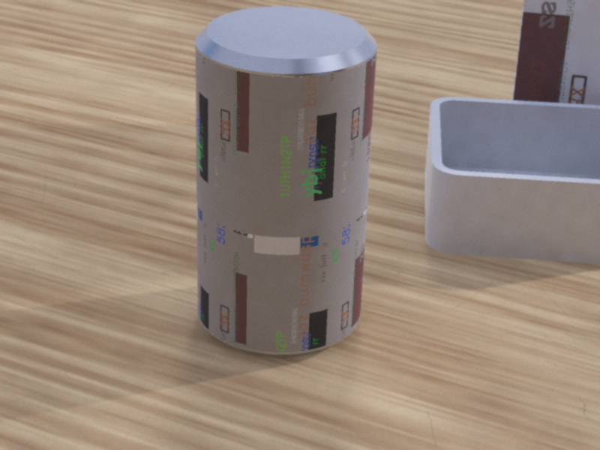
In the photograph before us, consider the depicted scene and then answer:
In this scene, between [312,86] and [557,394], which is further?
[557,394]

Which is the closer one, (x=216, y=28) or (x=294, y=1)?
(x=216, y=28)

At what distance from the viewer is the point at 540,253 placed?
22.35 inches

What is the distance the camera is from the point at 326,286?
48.0 centimetres

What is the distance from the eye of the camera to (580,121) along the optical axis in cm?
63.1

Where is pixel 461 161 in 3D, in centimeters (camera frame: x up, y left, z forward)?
(3.2, -8.2, 64.6)

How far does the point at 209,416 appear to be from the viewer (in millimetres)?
458

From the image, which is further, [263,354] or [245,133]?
[263,354]

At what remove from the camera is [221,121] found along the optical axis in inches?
17.81

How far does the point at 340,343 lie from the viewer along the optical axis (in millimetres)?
503

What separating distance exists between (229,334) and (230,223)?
1.89 inches

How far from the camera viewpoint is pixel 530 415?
0.464m

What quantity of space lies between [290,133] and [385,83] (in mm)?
321

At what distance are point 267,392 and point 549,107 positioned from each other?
239mm

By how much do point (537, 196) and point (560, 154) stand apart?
0.302ft

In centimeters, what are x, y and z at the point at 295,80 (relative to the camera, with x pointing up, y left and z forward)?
(4.9, 0.1, 43.6)

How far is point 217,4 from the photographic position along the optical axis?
88.1 centimetres
